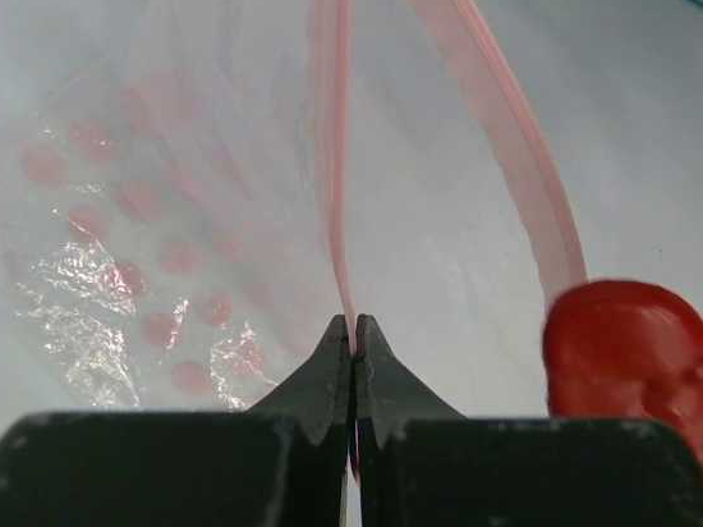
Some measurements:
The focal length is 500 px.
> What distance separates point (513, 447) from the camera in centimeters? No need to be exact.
3 cm.
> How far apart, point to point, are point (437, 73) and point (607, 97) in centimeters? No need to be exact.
9 cm.
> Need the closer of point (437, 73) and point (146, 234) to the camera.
Point (437, 73).
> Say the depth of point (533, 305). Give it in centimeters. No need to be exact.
31 cm.
